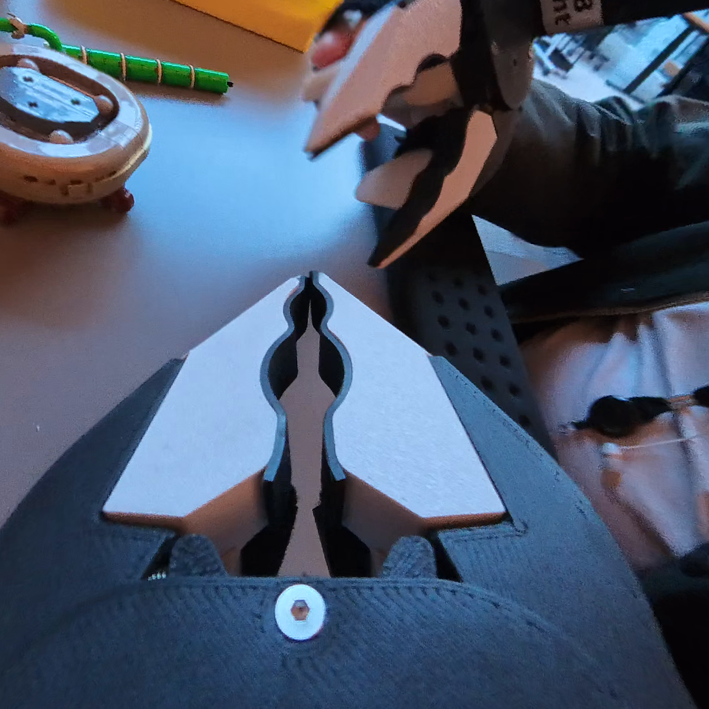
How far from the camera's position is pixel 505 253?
0.463m

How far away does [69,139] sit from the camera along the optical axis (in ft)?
0.606

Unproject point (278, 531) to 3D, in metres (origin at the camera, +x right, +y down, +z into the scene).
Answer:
(-0.037, 0.080, 0.202)

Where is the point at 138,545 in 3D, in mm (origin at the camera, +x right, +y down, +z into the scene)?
(-31, 27, 61)

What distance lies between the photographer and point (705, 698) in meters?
0.274

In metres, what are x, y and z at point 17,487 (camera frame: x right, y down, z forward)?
(-0.135, 0.052, 0.160)

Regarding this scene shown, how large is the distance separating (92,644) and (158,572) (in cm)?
1.2

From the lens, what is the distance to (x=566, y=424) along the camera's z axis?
0.353 m

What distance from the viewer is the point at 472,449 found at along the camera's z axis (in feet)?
0.259

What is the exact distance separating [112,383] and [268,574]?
0.113 m

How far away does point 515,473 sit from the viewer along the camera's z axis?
7.6 cm

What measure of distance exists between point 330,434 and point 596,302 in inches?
13.90

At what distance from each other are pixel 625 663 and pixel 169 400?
0.255 ft

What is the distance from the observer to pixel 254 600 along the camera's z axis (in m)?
0.053

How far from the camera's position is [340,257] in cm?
31.2

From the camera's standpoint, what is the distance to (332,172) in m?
0.359
